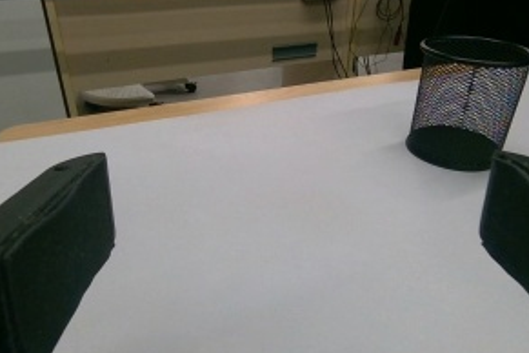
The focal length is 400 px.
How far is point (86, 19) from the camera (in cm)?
130.2
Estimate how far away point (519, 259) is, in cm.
7.9
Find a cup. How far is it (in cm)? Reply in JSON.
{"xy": [466, 104], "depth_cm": 31.8}
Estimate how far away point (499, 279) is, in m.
0.231
